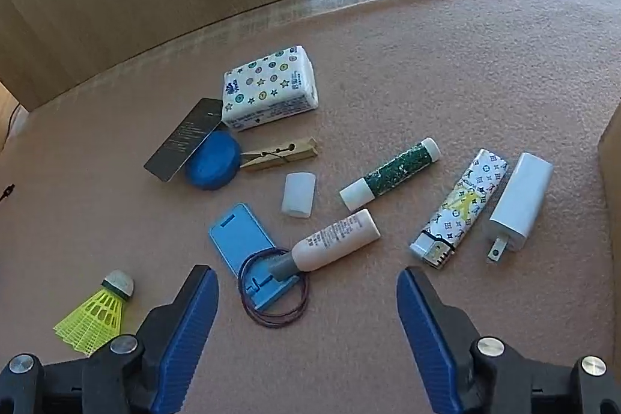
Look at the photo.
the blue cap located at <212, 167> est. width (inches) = 1.9
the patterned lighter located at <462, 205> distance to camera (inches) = 8.3
